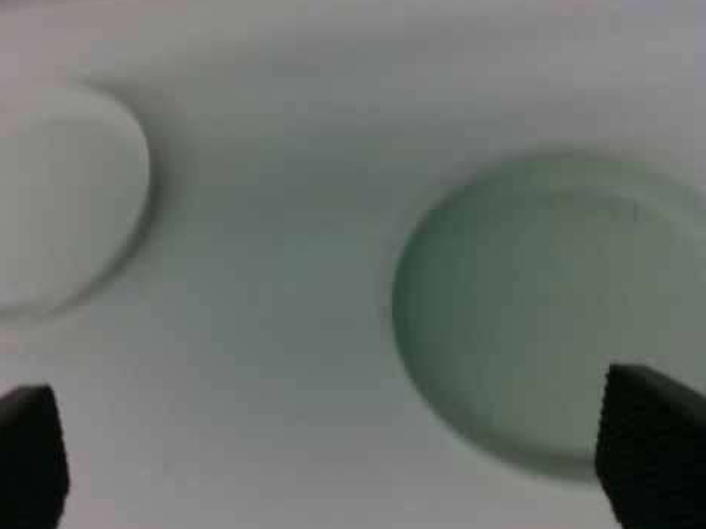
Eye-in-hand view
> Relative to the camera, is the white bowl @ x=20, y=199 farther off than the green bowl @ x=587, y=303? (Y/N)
Y
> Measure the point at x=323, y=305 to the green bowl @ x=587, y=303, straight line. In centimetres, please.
14.5 centimetres
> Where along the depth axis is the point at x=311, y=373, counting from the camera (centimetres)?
38.0 centimetres
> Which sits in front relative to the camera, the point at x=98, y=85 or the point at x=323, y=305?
the point at x=323, y=305
